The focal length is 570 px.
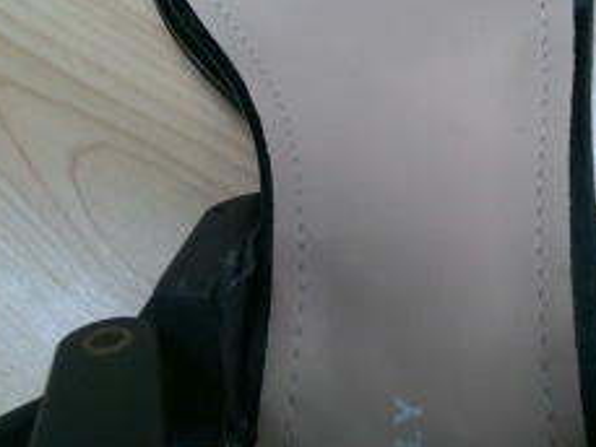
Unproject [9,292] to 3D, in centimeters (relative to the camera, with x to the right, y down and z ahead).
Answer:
(-6.6, 1.6, 13.7)

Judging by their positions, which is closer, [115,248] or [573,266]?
[573,266]

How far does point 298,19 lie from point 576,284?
0.055 m

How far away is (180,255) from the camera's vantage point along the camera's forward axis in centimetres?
8.0

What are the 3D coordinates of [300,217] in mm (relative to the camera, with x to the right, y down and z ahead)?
(1, -1, 80)

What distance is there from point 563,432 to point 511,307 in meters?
0.017

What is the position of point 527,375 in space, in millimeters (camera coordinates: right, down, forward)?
(30, 20, 71)

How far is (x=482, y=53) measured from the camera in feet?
0.258

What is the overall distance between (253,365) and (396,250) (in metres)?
0.025

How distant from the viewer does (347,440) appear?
73mm

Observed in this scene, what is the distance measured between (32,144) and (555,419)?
12.2cm

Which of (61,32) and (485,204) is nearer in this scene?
(485,204)

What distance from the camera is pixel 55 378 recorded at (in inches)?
2.50

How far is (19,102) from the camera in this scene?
13.6cm

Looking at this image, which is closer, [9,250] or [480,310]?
[480,310]

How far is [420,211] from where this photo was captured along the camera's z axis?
0.253ft

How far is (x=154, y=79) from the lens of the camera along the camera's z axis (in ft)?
0.423

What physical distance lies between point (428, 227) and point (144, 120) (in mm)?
78

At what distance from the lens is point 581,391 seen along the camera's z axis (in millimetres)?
70

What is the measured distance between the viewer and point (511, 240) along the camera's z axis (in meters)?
0.075

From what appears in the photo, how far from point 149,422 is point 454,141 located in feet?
0.170
